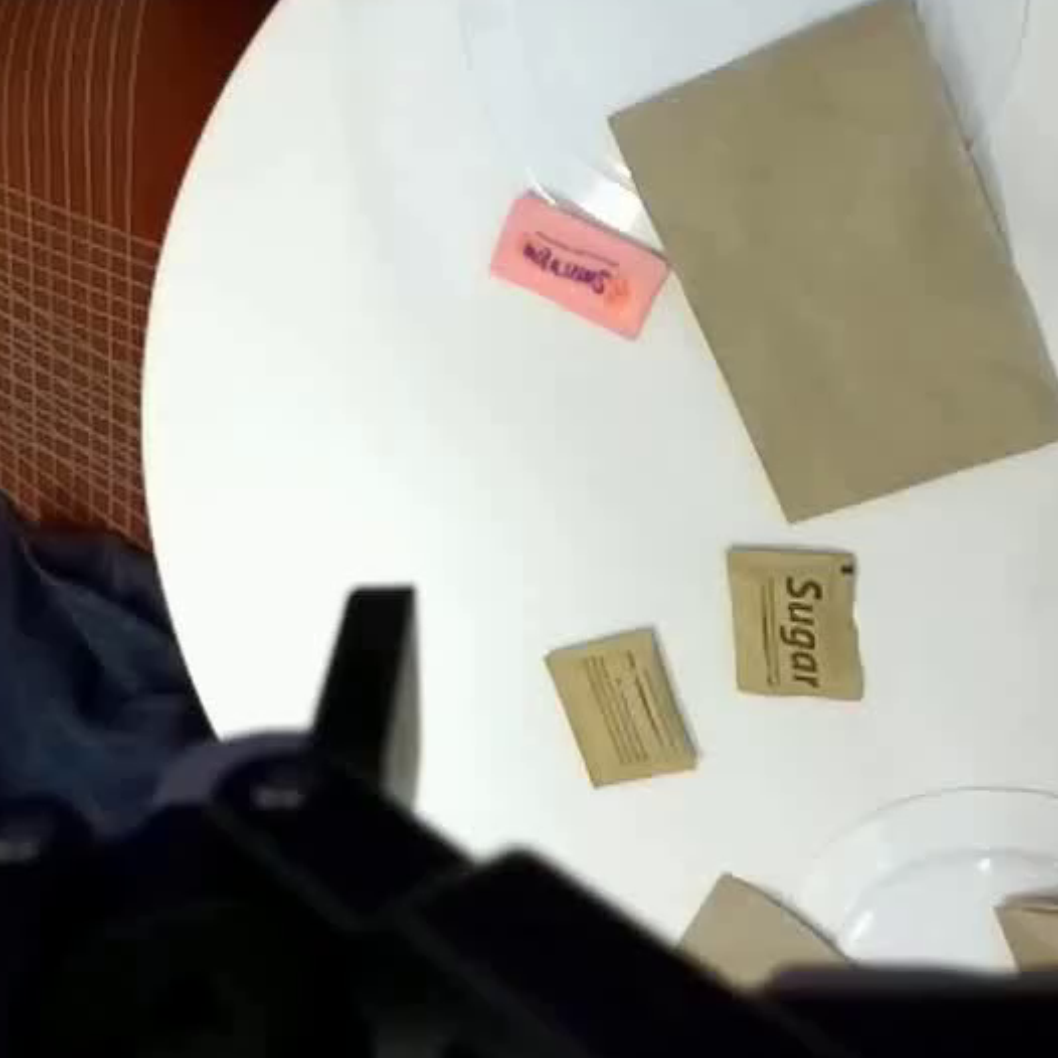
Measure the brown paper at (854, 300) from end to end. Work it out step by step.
Real size ≈ 16.1 cm
Edges: (757, 52), (925, 481)
Size in pixels = √((925 − 757)² + (481 − 52)²) = 461 px
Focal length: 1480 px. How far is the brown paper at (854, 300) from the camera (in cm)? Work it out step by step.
Distance = focal length × real size / size in pixels = 1480 × 16.1 / 461 = 51.7 cm
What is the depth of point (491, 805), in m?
0.63
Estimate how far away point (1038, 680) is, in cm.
54.6
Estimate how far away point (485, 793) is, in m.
0.63
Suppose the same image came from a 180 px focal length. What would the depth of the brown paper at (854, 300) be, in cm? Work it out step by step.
Distance = focal length × real size / size in pixels = 180 × 16.1 / 461 = 6.3 cm
